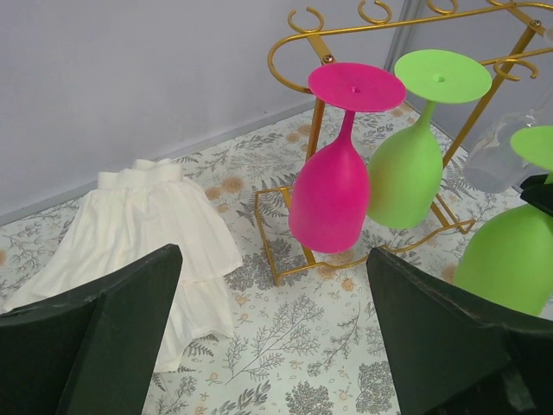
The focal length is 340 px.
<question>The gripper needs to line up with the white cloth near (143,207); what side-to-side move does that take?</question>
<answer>20.9 centimeters to the left.</answer>
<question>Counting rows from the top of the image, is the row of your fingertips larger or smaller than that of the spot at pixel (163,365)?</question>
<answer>Smaller.</answer>
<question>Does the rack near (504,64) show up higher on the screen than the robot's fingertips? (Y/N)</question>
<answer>Y.</answer>
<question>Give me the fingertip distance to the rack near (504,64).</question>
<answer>29.5 centimeters.</answer>
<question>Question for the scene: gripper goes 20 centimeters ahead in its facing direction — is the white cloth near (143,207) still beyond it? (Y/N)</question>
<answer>Y.</answer>
